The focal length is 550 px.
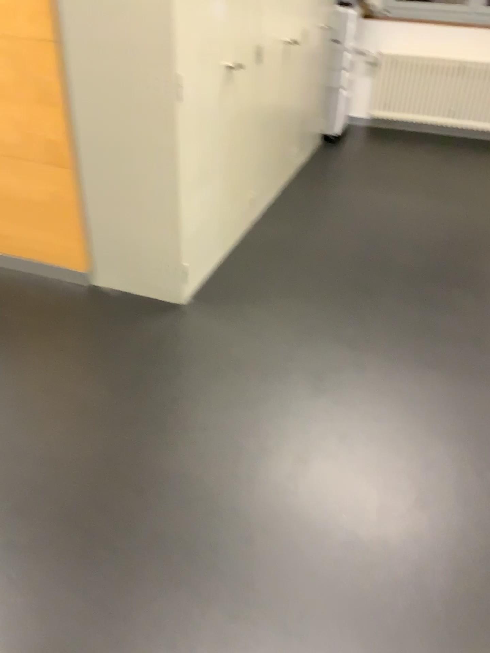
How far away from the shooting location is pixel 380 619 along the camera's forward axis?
4.49 feet

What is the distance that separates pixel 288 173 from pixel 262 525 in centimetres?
284

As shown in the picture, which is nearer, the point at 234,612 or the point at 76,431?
the point at 234,612

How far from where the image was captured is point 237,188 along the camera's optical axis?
110 inches

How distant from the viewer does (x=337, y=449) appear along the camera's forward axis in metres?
1.86

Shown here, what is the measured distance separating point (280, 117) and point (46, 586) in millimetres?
2792

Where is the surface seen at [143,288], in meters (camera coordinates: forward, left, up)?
(2.62, 0.49, 0.15)

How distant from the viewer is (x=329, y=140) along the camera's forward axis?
497cm

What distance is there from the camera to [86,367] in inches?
85.7

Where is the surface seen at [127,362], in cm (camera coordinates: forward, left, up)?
(221, 47, -17)

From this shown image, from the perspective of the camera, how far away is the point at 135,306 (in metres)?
2.57

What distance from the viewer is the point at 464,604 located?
4.63 ft

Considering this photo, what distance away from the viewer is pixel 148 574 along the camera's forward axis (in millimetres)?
1451

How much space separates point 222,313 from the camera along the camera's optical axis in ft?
8.34

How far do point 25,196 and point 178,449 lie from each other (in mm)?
1503

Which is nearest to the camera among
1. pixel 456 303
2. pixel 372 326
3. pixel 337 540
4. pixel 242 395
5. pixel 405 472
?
pixel 337 540

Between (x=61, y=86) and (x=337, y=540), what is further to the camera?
(x=61, y=86)

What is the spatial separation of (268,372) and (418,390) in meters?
0.59

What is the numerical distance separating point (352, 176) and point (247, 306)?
2.15 metres

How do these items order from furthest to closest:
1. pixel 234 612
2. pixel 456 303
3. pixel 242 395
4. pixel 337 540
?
pixel 456 303
pixel 242 395
pixel 337 540
pixel 234 612

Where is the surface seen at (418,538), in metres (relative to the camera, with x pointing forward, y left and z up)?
(1.58, -0.50, -0.63)

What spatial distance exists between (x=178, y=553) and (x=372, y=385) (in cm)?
102

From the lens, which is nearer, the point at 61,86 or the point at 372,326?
the point at 61,86
